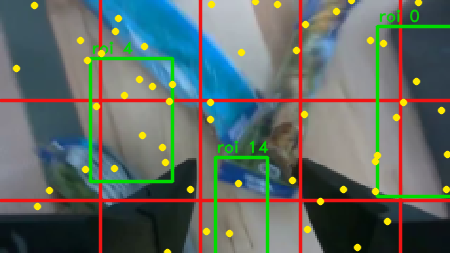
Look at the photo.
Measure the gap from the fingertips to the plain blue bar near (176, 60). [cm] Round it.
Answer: I'd put it at 6 centimetres.
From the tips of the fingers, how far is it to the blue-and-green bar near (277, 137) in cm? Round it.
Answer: 2 centimetres away.
